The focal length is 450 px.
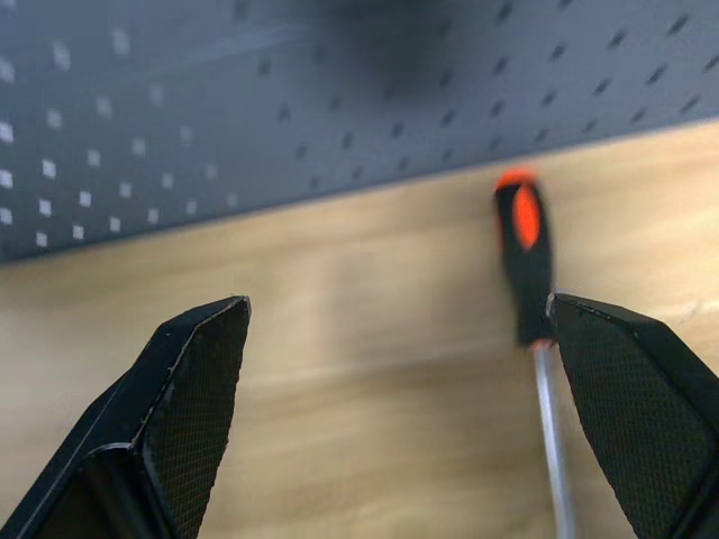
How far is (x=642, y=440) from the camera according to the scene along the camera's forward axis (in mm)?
70

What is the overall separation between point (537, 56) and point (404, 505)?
0.636ft

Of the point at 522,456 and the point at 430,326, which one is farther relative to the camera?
the point at 430,326

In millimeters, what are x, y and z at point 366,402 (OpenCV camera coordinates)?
(4, 58, 193)

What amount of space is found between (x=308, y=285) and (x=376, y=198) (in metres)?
0.062

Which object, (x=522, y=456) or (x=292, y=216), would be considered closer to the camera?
(x=522, y=456)

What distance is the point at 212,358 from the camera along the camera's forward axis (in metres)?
0.079

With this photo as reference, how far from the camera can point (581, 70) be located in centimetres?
19.5

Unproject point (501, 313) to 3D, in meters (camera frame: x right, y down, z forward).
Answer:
(0.065, 0.020, 0.199)

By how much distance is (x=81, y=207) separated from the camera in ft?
0.818

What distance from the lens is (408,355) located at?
19.8 cm

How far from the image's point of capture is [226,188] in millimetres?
245

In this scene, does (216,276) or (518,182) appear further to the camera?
(216,276)

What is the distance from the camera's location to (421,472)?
0.574 feet

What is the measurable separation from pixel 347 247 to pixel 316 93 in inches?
3.05

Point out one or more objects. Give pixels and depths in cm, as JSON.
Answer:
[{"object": "screwdriver", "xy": [522, 253], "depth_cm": 19.4}]

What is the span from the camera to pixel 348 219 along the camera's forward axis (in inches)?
9.50

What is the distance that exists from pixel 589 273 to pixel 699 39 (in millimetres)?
109
